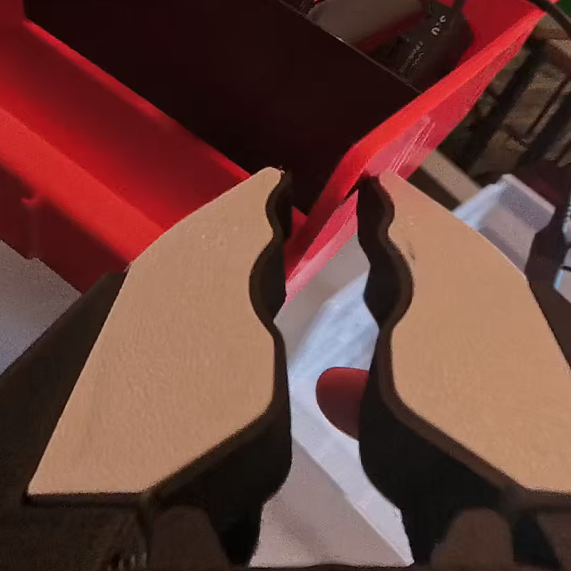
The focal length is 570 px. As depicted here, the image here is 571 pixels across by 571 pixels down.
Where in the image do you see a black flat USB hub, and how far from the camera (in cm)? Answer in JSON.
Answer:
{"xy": [425, 43], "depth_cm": 27.1}

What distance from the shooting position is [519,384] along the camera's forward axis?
7.5 cm

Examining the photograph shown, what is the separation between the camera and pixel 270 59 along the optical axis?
7.75 inches

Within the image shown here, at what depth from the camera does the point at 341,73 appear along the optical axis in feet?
0.608

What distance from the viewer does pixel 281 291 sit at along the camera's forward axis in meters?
0.109
